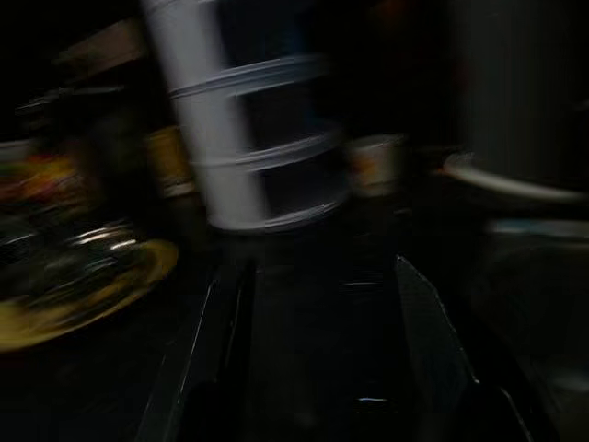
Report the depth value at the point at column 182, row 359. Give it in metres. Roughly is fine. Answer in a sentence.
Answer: Along the camera's viewing axis, the point at column 182, row 359 is 0.07 metres out.
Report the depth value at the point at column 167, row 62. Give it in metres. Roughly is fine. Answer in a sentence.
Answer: Along the camera's viewing axis, the point at column 167, row 62 is 0.48 metres out.
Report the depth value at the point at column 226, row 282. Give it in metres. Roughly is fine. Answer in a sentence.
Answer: Along the camera's viewing axis, the point at column 226, row 282 is 0.09 metres out.
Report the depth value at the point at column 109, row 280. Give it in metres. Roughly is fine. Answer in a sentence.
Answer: Along the camera's viewing axis, the point at column 109, row 280 is 0.40 metres out.
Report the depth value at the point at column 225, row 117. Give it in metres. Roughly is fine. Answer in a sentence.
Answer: Along the camera's viewing axis, the point at column 225, row 117 is 0.46 metres out.
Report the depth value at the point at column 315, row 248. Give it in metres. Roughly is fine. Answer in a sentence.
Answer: Along the camera's viewing axis, the point at column 315, row 248 is 0.45 metres out.
